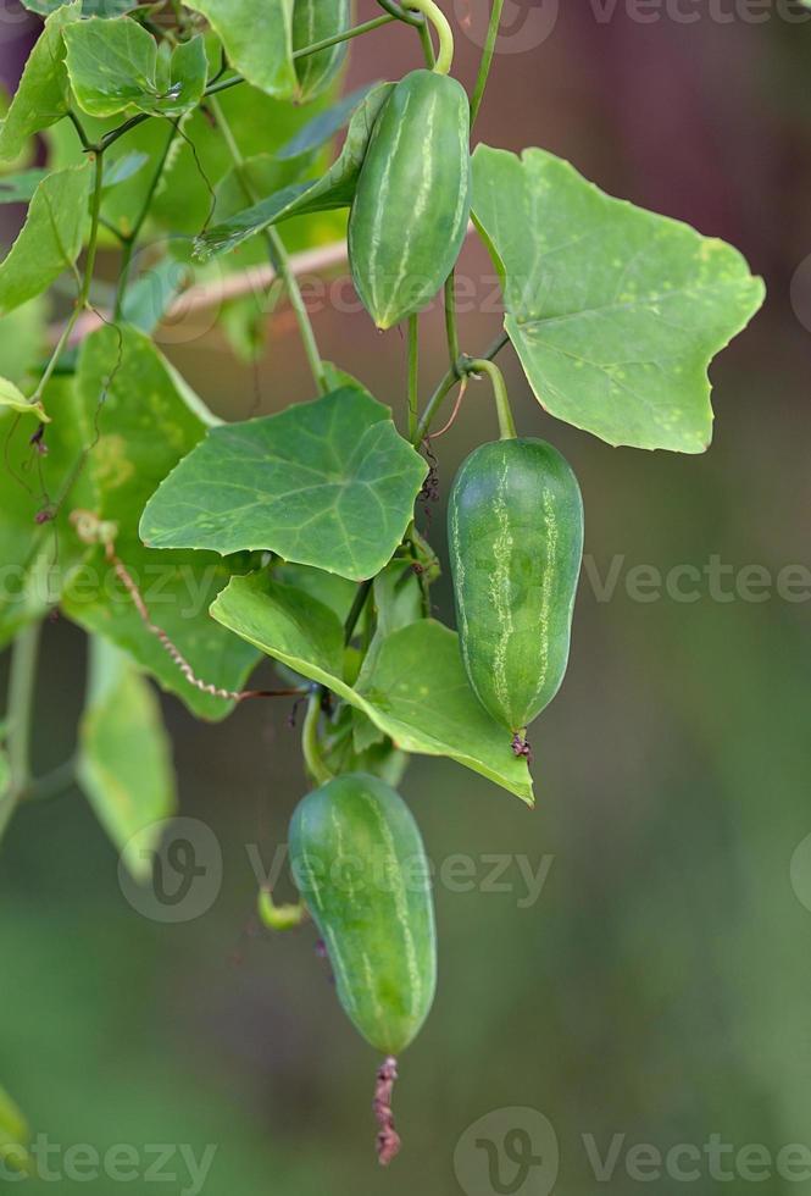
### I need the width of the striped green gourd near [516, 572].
2.0cm

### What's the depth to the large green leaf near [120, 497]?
38.7cm

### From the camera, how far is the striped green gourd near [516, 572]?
32.1cm

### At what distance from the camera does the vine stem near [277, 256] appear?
38.6cm

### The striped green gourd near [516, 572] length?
4.7cm

